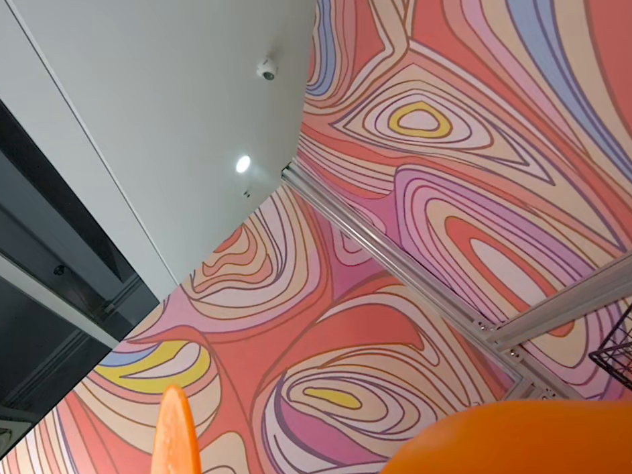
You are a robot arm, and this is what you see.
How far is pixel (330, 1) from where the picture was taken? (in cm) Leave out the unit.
66.7
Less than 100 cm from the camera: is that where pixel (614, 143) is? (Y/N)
Y.
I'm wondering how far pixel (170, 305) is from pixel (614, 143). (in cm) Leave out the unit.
69.7
